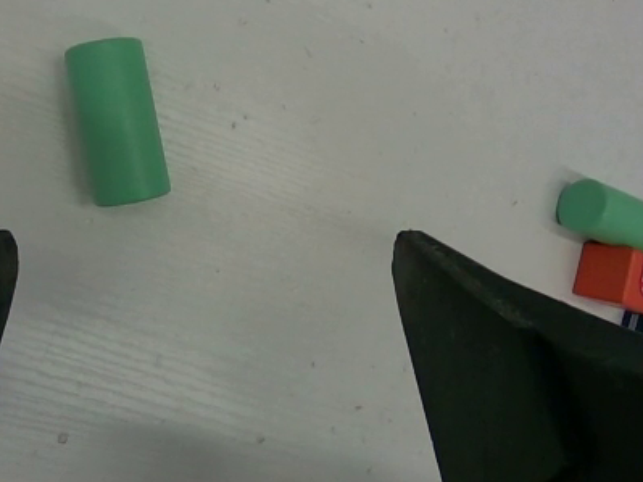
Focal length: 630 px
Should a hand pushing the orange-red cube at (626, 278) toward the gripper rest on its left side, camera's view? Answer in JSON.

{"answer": "no"}

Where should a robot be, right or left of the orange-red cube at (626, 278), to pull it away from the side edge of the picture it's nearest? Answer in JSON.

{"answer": "left"}

